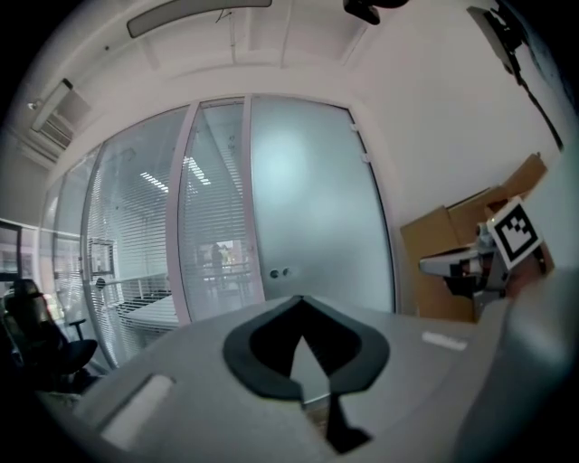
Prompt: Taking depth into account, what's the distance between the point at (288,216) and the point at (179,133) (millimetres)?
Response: approx. 928 millimetres

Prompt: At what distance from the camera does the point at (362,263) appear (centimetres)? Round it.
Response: approx. 76 centimetres

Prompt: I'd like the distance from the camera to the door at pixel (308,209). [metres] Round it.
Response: approx. 0.74 metres

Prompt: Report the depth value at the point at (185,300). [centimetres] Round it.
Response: approx. 53 centimetres

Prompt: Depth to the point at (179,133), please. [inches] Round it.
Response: approx. 25 inches

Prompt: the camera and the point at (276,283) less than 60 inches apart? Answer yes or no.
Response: yes

